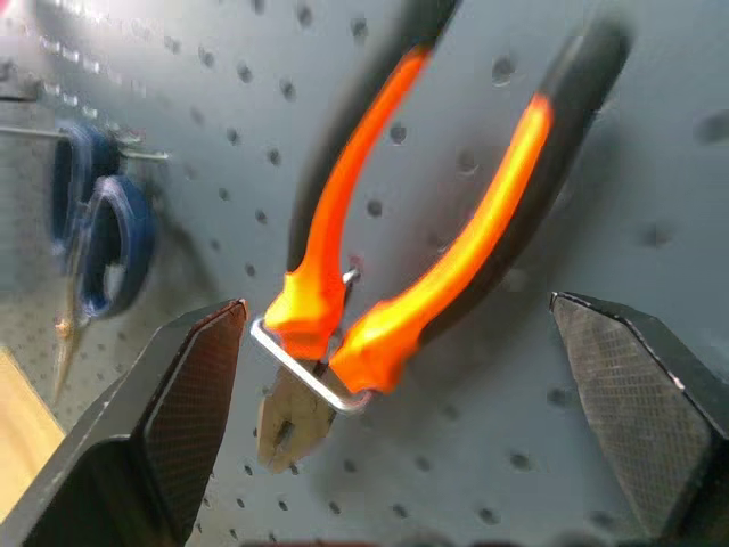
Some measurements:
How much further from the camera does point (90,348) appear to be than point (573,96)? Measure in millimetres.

194 mm.

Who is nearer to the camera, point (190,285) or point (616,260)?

Point (616,260).

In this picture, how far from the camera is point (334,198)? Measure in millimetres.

98 mm.

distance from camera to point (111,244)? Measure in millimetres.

193 mm.

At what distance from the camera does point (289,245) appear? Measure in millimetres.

109 mm.

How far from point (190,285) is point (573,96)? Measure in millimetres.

170 mm.

